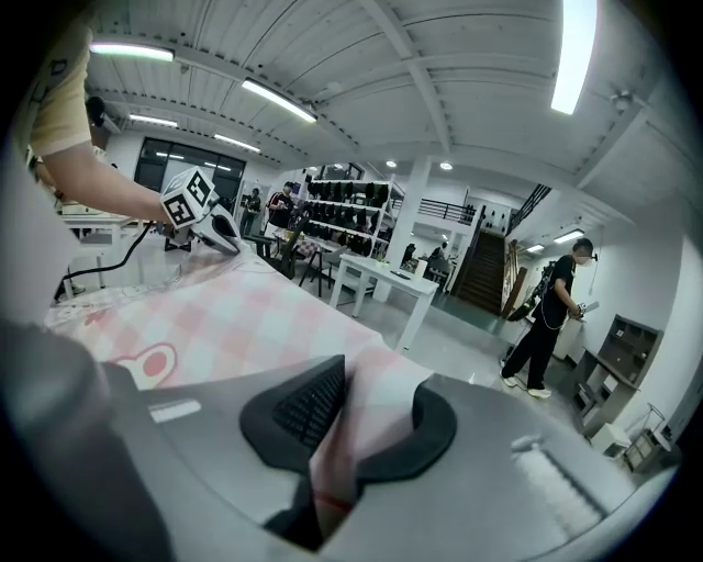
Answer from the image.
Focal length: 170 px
(1) What's the depth to the surface at (324,298)?
[A] 0.48 m [B] 0.22 m [C] 1.05 m [D] 2.29 m
Solution: [D] 2.29 m
(2) Estimate the distance between the camera and the surface at (271,138).
[A] 1.53 m [B] 3.11 m [C] 2.18 m
Solution: [B] 3.11 m
(3) Please tell me the depth of the surface at (339,243) as seen from the camera.
[A] 1.70 m [B] 1.06 m [C] 2.73 m
Solution: [C] 2.73 m
(4) hey which is further back, the surface at (316,232) or the surface at (327,262)
[A] the surface at (316,232) [B] the surface at (327,262)
Solution: [A] the surface at (316,232)
(5) Give me the depth of the surface at (375,188).
[A] 9.12 m [B] 5.75 m [C] 2.29 m [D] 3.63 m
Solution: [C] 2.29 m
(6) Could you estimate how far the surface at (382,182) is from the camera?
[A] 1.06 m [B] 2.19 m
Solution: [B] 2.19 m
